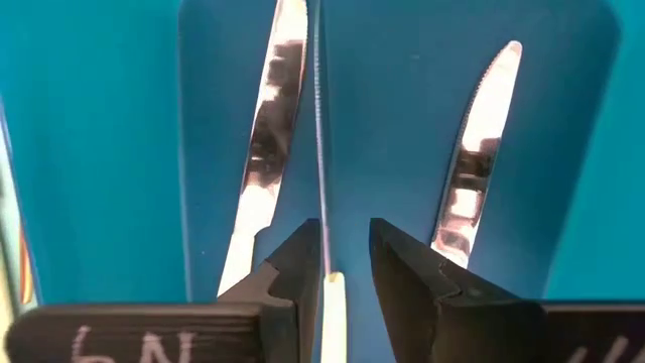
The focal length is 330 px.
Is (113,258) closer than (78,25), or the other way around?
(78,25)

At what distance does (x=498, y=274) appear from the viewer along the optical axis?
0.145 meters

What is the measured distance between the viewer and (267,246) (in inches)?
6.17

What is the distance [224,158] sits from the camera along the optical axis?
0.148m

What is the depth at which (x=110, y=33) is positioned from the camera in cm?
10.8

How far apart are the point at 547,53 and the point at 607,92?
0.082ft

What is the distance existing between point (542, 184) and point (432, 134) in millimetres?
49

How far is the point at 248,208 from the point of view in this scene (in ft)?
0.503

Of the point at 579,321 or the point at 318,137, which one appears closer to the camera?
the point at 579,321

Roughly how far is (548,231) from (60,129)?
18.1 cm

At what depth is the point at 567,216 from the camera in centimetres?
13.3

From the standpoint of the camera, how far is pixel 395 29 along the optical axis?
125 mm

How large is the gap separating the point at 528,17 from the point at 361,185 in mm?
87

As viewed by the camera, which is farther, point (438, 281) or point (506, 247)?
point (506, 247)

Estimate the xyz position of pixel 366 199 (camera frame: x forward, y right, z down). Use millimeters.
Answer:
(144, 20, 9)

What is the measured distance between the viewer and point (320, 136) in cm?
14.0

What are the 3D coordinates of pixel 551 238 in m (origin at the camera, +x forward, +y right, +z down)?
(0.137, 0.097, 0.025)
